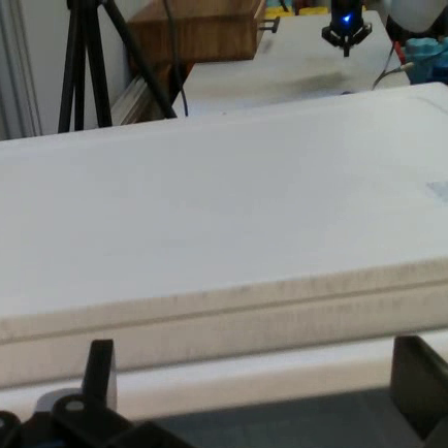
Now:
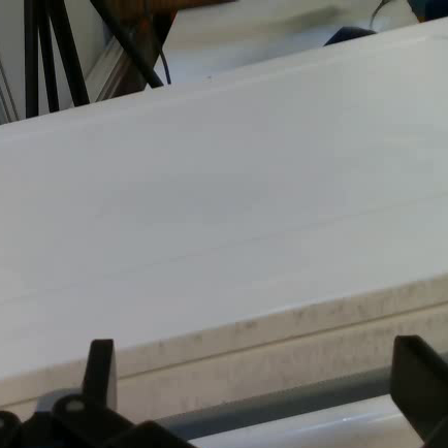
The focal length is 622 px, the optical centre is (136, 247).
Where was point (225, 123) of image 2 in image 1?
[236, 149]
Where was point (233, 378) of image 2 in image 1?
[228, 332]
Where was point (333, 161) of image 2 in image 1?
[321, 183]
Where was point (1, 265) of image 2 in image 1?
[48, 237]
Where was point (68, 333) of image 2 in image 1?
[103, 286]
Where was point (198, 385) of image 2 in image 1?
[200, 335]
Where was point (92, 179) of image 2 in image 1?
[123, 182]
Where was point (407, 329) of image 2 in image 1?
[364, 307]
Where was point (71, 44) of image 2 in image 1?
[103, 79]
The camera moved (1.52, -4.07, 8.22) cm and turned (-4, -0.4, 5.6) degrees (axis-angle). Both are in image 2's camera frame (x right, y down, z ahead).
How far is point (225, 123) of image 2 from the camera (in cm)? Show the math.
Same point in image 1: (236, 149)
Lens distortion: small
Corrected for the turn = (236, 149) rotated by (4, 0.4, -5.6) degrees = (230, 94)
Disparity in y = 94 - 123 = -29 px
Pixels from centre = 94 - 247 = -153 px
Depth = (focal length · move down - pixels from centre · move ahead) / disparity = (622 · (-4.07) - (-153) · 8.22) / (-29) = (-2531.54 - (-1257.66)) / (-29) = -1273.88 / (-29) = 43.9 cm
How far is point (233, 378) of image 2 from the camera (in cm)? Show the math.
Same point in image 1: (228, 332)
Lens distortion: small
Corrected for the turn = (228, 332) rotated by (4, 0.4, -5.6) degrees = (238, 279)
Disparity in y = 279 - 378 = -99 px
Pixels from centre = 279 - 247 = 32 px
Depth = (focal length · move down - pixels from centre · move ahead) / disparity = (622 · (-4.07) - 32 · 8.22) / (-99) = (-2531.54 - 263.04) / (-99) = -2794.58 / (-99) = 28.2 cm
